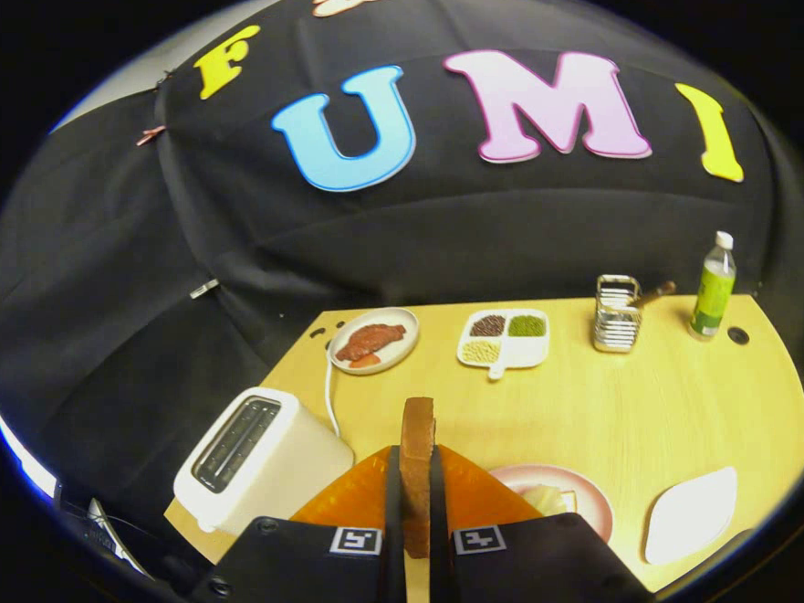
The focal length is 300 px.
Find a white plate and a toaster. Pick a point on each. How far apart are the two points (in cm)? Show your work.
White plate: at (388, 316), depth ~ 72.4 cm
Toaster: at (266, 458), depth ~ 24.8 cm
Offset in the image plane ~ 20.2 cm
Depth offset = 72.4 - 24.8 = 47.6 cm
Distance = sqrt(offset in the image plane**2 + depth offset**2) = sqrt(20.2**2 + 47.6**2) = 51.7 cm
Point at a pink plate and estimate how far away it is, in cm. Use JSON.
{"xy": [522, 476], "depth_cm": 29.5}
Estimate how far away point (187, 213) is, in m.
0.687
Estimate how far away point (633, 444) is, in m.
0.289
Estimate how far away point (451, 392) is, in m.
0.482
